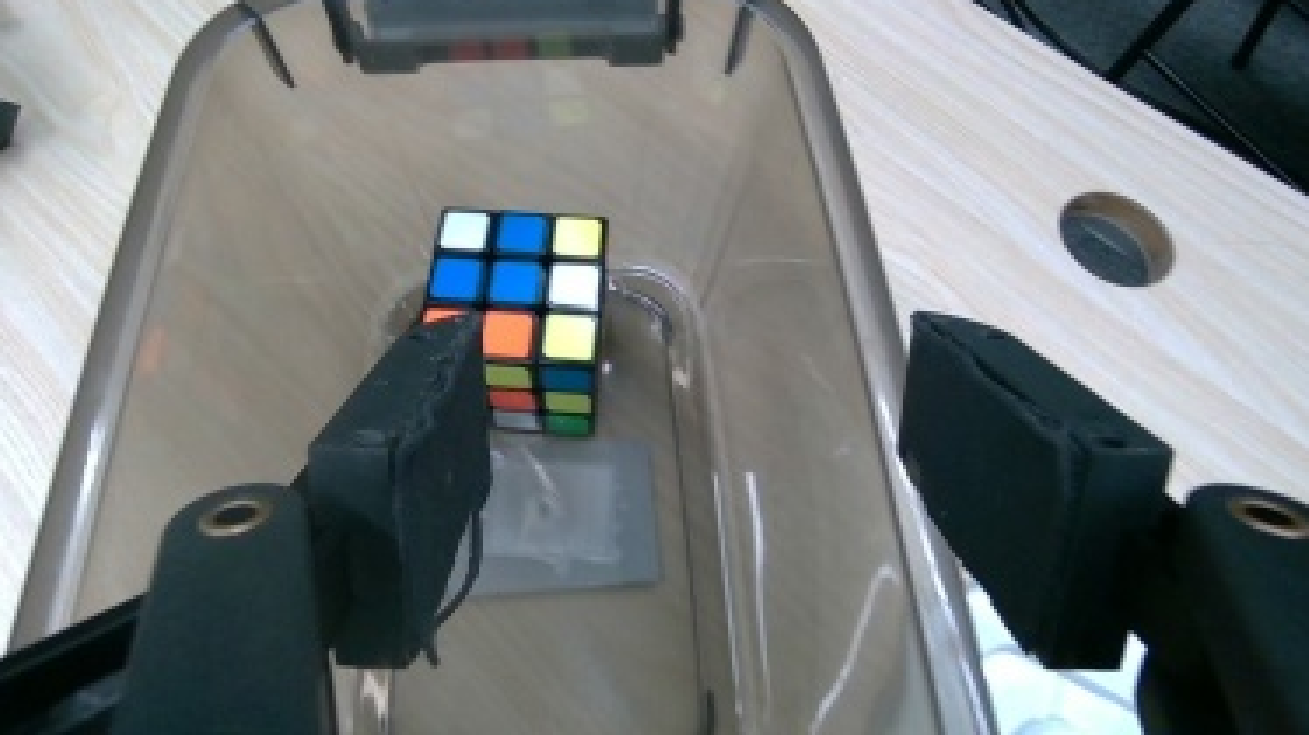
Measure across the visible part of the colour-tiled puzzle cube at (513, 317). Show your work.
Real span ≈ 7.4 cm
Edge pixels: (506, 428), (520, 215)
Span in pixels = √((520 − 506)² + (428 − 215)²) = 213 px
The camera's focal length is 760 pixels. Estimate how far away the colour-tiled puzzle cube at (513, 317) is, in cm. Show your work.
Distance from the camera = focal length × real span / span in pixels = 760 × 7.4 / 213 = 26.4 cm
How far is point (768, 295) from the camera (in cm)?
22.1
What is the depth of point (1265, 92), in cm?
121.3
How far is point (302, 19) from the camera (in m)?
0.21
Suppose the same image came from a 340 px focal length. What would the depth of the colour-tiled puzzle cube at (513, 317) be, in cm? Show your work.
Distance from the camera = focal length × real span / span in pixels = 340 × 7.4 / 213 = 11.8 cm
